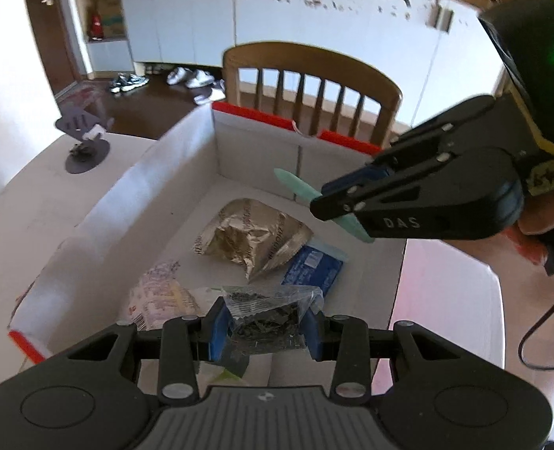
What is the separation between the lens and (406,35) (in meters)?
1.271

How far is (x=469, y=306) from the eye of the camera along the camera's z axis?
0.891 ft

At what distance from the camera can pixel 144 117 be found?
1.813m

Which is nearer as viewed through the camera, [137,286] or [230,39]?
[137,286]

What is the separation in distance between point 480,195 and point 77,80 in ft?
11.079

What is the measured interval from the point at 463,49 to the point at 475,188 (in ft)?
5.716

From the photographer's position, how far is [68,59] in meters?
2.037

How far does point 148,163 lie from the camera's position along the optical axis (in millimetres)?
227

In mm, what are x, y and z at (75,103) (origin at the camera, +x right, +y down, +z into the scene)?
(-1768, -1094, 1994)

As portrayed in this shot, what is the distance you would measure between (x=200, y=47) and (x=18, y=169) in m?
1.519

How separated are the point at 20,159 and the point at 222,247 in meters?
1.141

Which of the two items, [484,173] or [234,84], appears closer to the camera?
[484,173]

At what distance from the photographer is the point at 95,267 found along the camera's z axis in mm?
199

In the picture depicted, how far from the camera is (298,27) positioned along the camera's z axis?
1.475 metres

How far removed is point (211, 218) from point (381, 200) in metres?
0.225

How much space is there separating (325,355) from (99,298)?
204 millimetres

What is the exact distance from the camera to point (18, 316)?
0.128 metres

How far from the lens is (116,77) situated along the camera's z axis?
2.062 m

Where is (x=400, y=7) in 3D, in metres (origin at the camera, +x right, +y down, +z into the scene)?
(0.675, -1.165, 1.156)

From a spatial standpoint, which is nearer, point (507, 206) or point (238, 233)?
point (507, 206)

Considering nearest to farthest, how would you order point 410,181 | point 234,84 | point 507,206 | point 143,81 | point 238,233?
point 507,206 < point 410,181 < point 238,233 < point 234,84 < point 143,81

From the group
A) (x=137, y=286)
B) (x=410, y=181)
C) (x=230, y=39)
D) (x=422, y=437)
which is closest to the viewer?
(x=422, y=437)

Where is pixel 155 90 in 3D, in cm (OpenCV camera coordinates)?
(-96.7, -109.0, 206.1)
